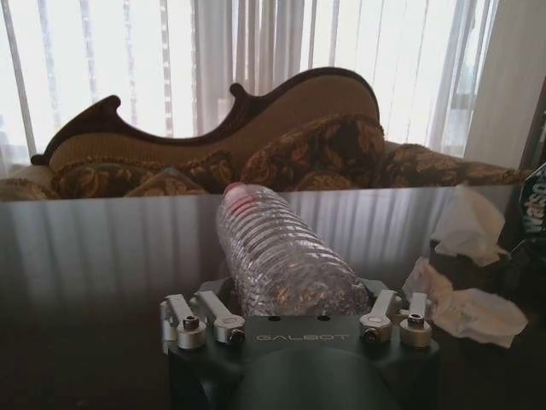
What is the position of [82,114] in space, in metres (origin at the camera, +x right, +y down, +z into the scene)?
(-0.837, -0.410, 1.453)

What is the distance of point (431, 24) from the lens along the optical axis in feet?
7.946

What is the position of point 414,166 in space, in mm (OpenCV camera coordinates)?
(590, -182, 1418)

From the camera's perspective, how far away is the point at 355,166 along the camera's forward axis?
1543 mm

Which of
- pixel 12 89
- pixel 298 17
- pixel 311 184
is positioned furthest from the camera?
pixel 298 17

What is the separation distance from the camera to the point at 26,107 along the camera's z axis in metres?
1.845

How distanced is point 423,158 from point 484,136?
102.4 centimetres

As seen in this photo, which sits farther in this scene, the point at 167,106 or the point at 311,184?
the point at 167,106

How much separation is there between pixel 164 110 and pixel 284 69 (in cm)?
83.0

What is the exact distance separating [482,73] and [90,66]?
7.792ft

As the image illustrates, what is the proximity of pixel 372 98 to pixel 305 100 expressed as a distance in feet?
1.331

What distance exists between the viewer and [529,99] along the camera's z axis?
183.8cm

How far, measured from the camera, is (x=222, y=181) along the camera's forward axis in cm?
145.3

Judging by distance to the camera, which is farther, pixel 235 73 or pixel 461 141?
pixel 461 141

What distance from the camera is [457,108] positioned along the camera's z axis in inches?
107.14

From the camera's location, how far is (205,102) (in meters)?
2.125

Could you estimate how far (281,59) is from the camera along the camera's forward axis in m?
2.203

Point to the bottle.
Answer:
(286, 261)
